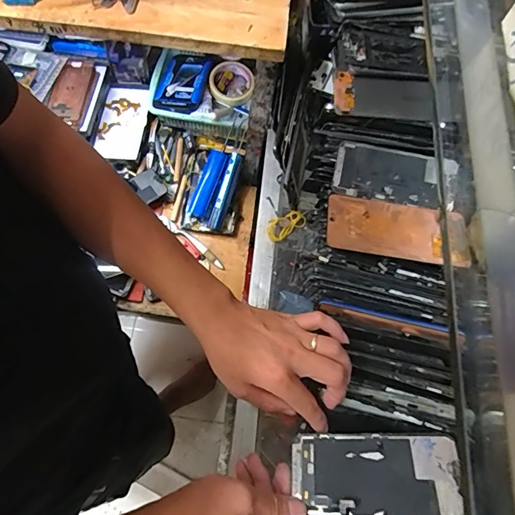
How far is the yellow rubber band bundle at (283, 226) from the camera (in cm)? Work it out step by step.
Endpoints: (268, 238), (303, 214)
True span ≈ 5.8 cm
Span in pixels = √((303 - 268)² + (238 - 214)²) = 42 px
Focal length ≈ 420 px
Distance = focal length · true span / span in pixels = 420 · 5.8 / 42 = 58.0 cm
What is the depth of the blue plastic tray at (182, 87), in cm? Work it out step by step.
Endpoints: (190, 54), (174, 112)
True span ≈ 12.6 cm
Span in pixels = √((190 - 174)² + (112 - 54)²) = 60 px
Distance = focal length · true span / span in pixels = 420 · 12.6 / 60 = 88.2 cm
